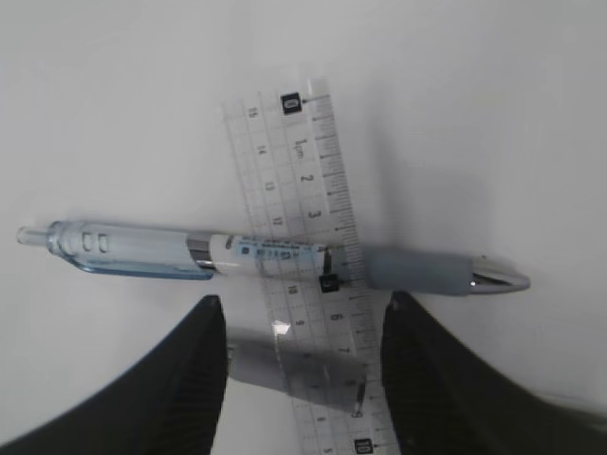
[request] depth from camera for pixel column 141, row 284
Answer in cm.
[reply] 14.7 centimetres
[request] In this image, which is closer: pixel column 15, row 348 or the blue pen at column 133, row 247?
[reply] The blue pen at column 133, row 247
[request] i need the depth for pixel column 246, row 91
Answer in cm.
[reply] 13.3 centimetres
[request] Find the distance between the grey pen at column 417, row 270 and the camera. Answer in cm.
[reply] 12.7 centimetres
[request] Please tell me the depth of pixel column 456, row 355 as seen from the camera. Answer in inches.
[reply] 3.4 inches
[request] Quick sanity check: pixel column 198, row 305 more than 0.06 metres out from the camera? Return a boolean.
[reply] True
